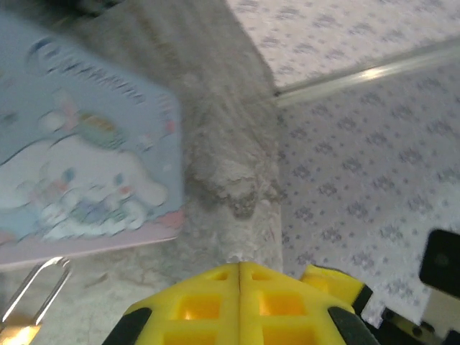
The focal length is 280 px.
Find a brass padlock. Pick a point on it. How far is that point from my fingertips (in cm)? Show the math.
Where the fingertips would meet: pixel (237, 279), depth ≈ 9.3 cm
Brass padlock: pixel (19, 328), depth ≈ 17.7 cm
Forward = object depth − fingertip depth = 17.7 − 9.3 = 8.4 cm
Right of the fingertips ≈ -13.7 cm
Down from the fingertips ≈ 6.4 cm
Straight-line distance = √(forward² + right² + down²) = √(8.4² + (-13.7)² + 6.4²) = 17.3 cm
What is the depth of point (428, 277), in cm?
19.2
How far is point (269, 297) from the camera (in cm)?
7.0
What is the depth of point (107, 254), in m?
0.26
